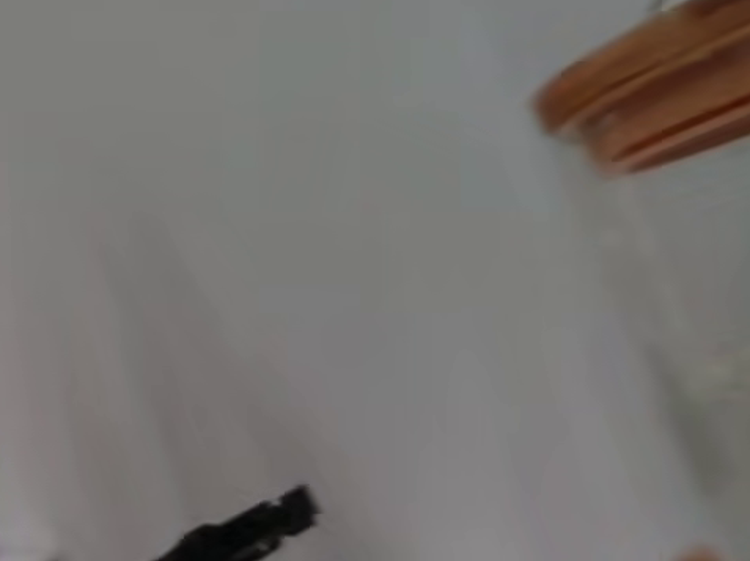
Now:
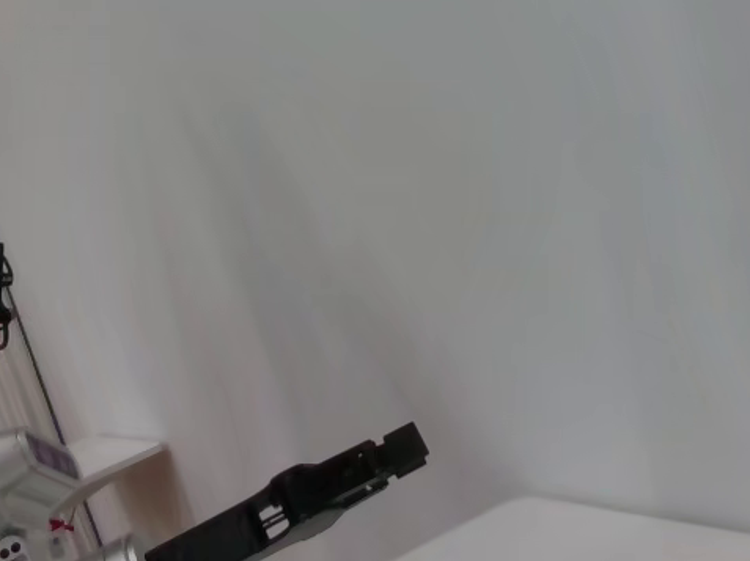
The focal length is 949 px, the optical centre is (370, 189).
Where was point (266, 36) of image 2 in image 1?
[178, 149]
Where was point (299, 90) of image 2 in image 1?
[208, 199]
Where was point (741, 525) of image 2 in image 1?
out of view
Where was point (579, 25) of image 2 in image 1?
[456, 155]
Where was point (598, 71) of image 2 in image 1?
[472, 194]
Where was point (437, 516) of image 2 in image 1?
out of view
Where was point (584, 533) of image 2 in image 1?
out of view
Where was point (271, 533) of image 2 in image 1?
out of view
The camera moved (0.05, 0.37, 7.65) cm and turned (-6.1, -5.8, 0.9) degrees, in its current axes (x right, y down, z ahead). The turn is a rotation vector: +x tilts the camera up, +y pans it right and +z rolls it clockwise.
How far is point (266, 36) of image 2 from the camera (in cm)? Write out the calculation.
Same point in image 1: (178, 149)
Lens distortion: small
Without the rotation = (178, 149) rotated by (6.1, 5.8, -0.9) degrees = (274, 51)
Parallax in y = 51 − 36 = 15 px
Pixels from centre = 51 − 189 = -138 px
Depth = (focal length × move down − pixels from centre × move ahead) / parallax = (949 × 0.37 − (-138) × 7.65) / 15 = (351.13 − (-1055.7)) / 15 = 1406.83 / 15 = 93.8 cm
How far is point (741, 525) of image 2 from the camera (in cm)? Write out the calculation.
Same point in image 1: out of view, so can't triangulate
Depth ≈ 62.2 cm
